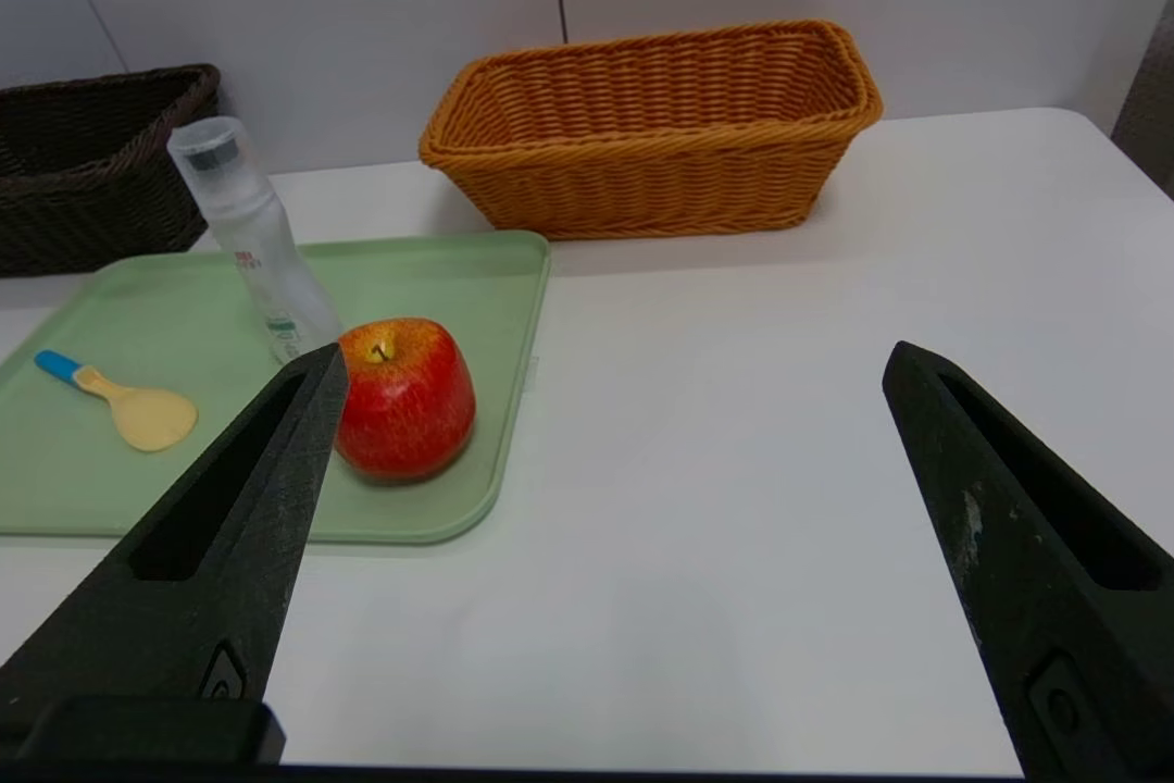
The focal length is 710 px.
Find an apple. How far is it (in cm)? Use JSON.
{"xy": [404, 397], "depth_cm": 31.6}
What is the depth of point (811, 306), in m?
0.422
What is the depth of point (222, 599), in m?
0.074
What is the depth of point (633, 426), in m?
0.373
